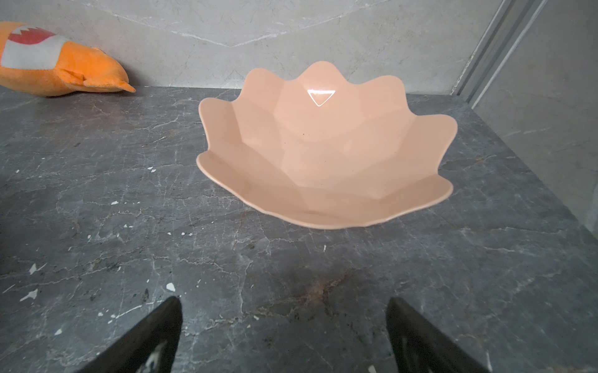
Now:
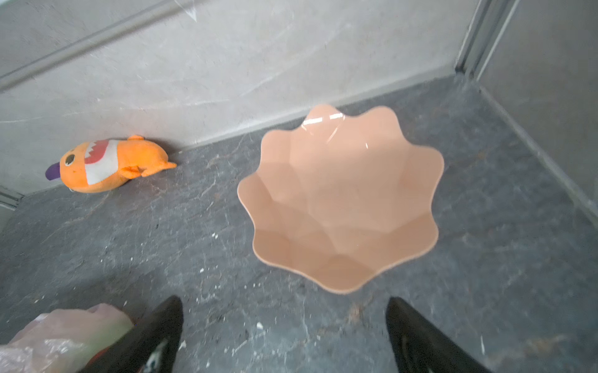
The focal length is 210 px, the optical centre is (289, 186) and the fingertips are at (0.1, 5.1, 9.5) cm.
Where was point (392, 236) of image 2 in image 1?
[383, 200]
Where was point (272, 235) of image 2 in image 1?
[231, 171]
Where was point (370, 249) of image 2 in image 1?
[355, 209]
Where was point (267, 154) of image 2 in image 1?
[249, 89]
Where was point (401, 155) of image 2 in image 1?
[404, 125]
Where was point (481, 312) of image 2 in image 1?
[485, 320]
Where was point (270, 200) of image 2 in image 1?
[238, 139]
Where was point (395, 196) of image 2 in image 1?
[391, 165]
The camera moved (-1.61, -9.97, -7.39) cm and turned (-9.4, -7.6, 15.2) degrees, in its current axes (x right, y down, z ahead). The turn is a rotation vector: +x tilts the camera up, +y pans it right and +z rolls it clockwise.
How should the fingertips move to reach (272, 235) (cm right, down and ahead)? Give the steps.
Match in image 1: (231, 171)
Lens distortion: small
Without the rotation = (231, 171) rotated by (9.4, 7.6, -15.2) degrees = (253, 149)
Shift in y = 149 − 235 = -86 px
Pixels from centre = 149 − 186 = -37 px
Depth = (focal length × move down − pixels from centre × move ahead) / shift = (210 × (-9.97) − (-37) × (-7.39)) / (-86) = (-2093.7 − 273.43) / (-86) = -2367.13 / (-86) = 27.5 cm
Right of the camera ≈ -2.2 cm
Down from the camera ≈ 6.0 cm
Offset = (right, down, depth) − fingertips = (-2.2, 6.0, 27.5) − (0.1, 5.1, 9.5) = (-2.3, 0.9, 18.0) cm
Between the fingers? no
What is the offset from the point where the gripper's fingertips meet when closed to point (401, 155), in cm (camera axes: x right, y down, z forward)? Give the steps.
Match in image 1: (404, 125)
Lens distortion: small
Without the rotation = (404, 125) rotated by (9.4, 7.6, -15.2) degrees = (425, 40)
Shift in y = 40 − 155 = -115 px
Pixels from centre = 40 − 186 = -146 px
Depth = (focal length × move down − pixels from centre × move ahead) / shift = (210 × (-9.97) − (-146) × (-7.39)) / (-115) = (-2093.7 − 1078.94) / (-115) = -3172.64 / (-115) = 27.6 cm
Right of the camera ≈ 14.9 cm
Down from the camera ≈ -3.9 cm
Offset = (right, down, depth) − fingertips = (14.9, -3.9, 27.6) − (0.1, 5.1, 9.5) = (14.8, -9.0, 18.1) cm
Between the fingers? no
